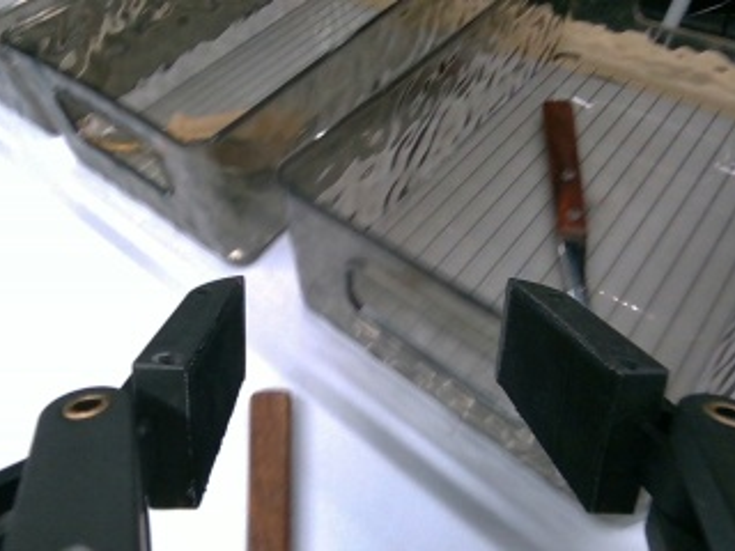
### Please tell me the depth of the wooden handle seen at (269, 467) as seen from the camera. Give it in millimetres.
173 mm.

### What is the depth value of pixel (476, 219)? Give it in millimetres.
It's roughly 253 mm from the lens.

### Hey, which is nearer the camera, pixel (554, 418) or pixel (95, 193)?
It looks like pixel (554, 418) is nearer.

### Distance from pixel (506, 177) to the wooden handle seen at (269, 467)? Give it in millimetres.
Roughly 186 mm.

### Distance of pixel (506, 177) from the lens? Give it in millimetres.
The depth is 269 mm.

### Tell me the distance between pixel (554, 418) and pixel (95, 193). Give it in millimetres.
About 270 mm.

